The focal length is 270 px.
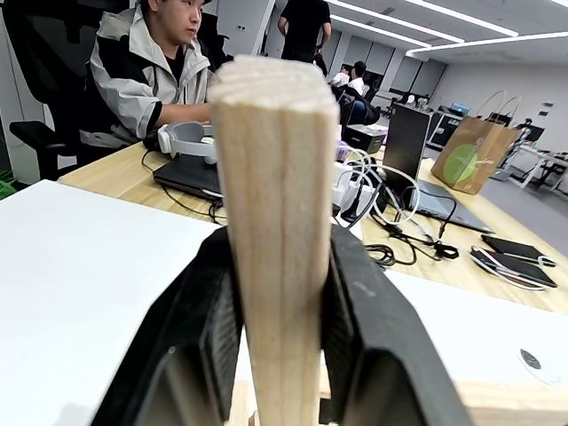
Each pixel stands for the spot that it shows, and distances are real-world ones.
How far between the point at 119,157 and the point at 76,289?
378mm

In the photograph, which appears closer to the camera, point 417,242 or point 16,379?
point 16,379

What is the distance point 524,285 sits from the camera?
53.8 centimetres

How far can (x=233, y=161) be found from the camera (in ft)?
0.179

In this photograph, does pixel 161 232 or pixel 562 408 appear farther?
pixel 161 232

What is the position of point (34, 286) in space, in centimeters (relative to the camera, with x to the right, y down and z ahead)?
(-24.5, 6.5, 26.4)

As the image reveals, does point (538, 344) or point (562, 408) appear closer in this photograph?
point (562, 408)

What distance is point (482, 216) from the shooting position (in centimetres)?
86.7

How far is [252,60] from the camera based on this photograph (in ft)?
0.220

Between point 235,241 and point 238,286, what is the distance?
0.014 metres

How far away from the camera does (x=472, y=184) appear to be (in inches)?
42.15

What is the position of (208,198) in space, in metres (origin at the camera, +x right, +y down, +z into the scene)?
(-0.138, -0.041, 0.495)

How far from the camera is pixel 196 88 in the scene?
3.328 ft

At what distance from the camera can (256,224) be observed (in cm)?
6.0

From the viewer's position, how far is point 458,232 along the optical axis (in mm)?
689

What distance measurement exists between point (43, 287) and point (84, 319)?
6.1 centimetres

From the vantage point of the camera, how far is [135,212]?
403 mm

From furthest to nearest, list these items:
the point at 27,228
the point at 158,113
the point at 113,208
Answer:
the point at 158,113, the point at 113,208, the point at 27,228

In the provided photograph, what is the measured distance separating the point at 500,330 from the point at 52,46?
1364 millimetres

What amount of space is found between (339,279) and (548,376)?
1.517 ft

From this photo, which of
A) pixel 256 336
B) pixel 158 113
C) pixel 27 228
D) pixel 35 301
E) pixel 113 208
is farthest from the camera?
pixel 158 113

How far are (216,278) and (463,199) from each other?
1.150m

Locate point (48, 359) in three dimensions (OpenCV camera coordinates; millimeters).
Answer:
(-188, 112, 215)
